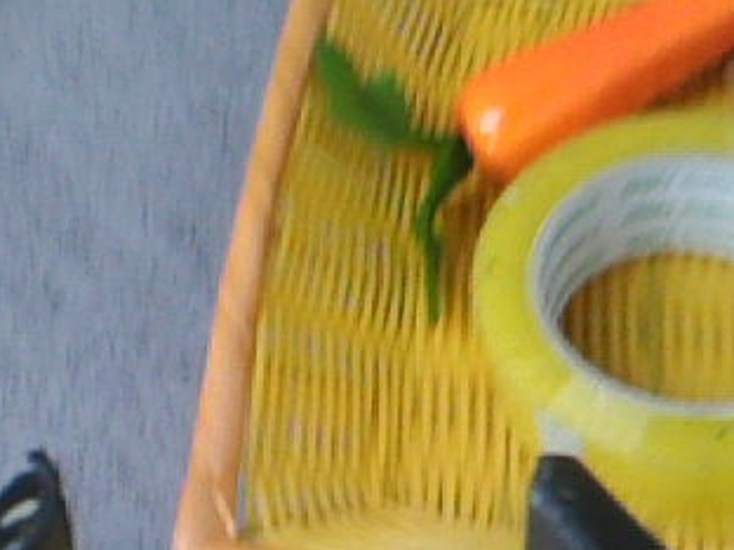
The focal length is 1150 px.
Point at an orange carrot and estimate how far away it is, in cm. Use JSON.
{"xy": [586, 78], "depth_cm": 36.6}
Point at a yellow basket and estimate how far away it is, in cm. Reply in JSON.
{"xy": [361, 466], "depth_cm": 33.4}
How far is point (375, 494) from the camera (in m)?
0.330
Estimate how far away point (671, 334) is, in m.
0.349
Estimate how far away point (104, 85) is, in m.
0.486
